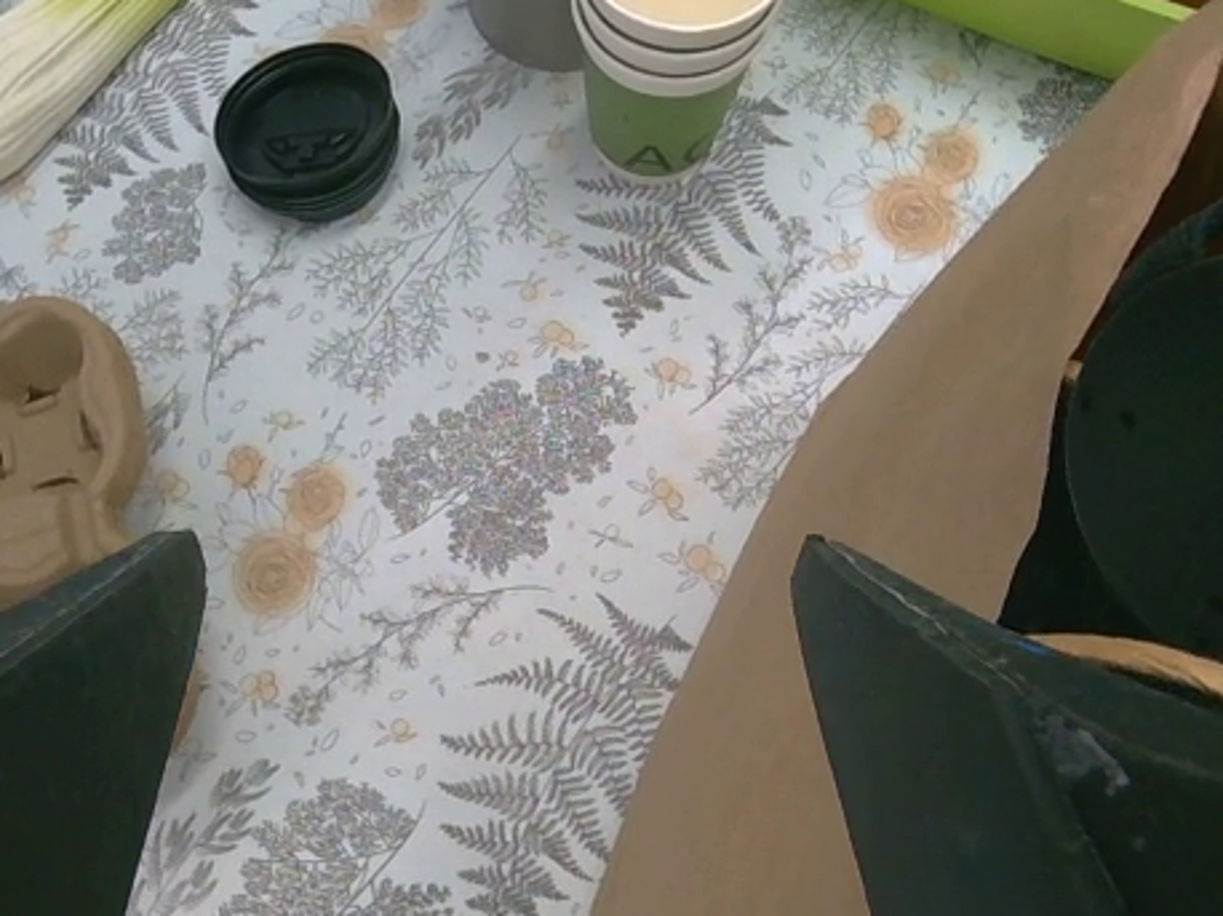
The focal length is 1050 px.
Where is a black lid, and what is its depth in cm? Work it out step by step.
Pixel: (305, 129)
Endpoints: (222, 158), (395, 112)
Size in pixels = √((395 - 222)² + (158 - 112)²) = 179 px
Physical size ≈ 9.2 cm
Distance = focal length · physical size / size in pixels = 1050 · 9.2 / 179 = 54.0 cm
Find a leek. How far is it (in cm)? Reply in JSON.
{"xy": [33, 65], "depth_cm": 54.0}
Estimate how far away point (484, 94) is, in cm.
56.6
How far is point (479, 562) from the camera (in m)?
0.49
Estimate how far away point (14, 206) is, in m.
0.56
